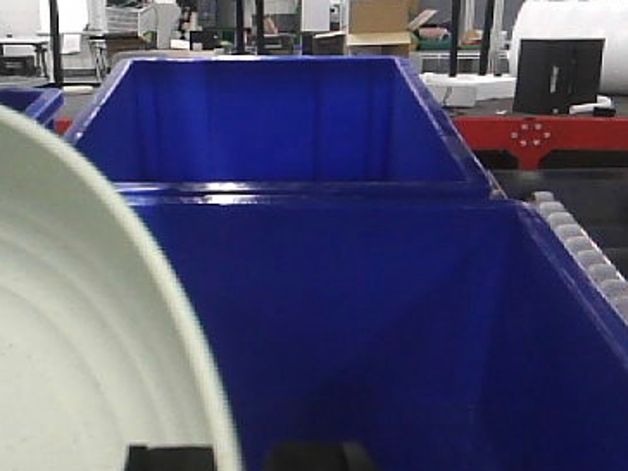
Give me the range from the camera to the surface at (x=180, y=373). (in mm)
150 mm.

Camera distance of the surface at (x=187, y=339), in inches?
5.1 in.

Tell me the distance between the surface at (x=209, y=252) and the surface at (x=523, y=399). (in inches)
9.4 in.

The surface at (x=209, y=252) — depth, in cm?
62.1 cm.

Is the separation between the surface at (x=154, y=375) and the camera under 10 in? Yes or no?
Yes.

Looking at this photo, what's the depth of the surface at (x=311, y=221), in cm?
61.9 cm.

